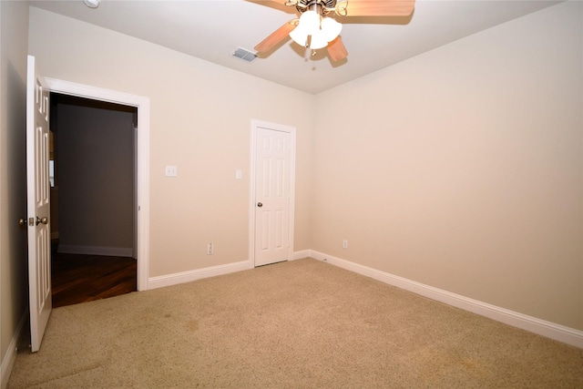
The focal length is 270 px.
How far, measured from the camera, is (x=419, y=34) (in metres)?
2.61

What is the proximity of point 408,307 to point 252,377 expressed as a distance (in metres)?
1.75

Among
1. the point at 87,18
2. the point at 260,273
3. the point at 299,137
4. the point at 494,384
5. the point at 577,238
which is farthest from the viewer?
the point at 299,137

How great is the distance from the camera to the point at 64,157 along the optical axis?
15.1ft

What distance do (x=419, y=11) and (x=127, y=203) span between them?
481 cm

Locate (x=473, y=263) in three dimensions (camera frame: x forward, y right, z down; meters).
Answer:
(2.64, 1.80, 0.68)

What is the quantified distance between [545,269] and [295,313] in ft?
7.10

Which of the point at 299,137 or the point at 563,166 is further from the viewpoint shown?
the point at 299,137

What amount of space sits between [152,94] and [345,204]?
283cm

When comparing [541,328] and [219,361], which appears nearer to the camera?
[219,361]

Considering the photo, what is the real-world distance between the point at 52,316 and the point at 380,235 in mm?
3490

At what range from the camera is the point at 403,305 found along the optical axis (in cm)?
273

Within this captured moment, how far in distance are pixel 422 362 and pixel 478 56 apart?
2.75 meters

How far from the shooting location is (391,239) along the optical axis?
3320mm

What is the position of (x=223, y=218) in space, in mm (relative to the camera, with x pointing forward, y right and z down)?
(3586, -913, 318)

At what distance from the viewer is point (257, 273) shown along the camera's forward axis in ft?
11.9

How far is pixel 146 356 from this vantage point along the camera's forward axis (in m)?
1.86

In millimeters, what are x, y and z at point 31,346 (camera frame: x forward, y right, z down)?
(1866, -1820, 1065)

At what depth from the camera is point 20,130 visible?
2082 mm

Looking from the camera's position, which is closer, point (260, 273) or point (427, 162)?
point (427, 162)

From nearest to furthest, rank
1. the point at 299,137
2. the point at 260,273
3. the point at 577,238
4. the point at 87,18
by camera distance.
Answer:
the point at 577,238 → the point at 87,18 → the point at 260,273 → the point at 299,137

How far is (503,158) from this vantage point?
8.00ft

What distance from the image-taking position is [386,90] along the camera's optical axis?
3.36 m
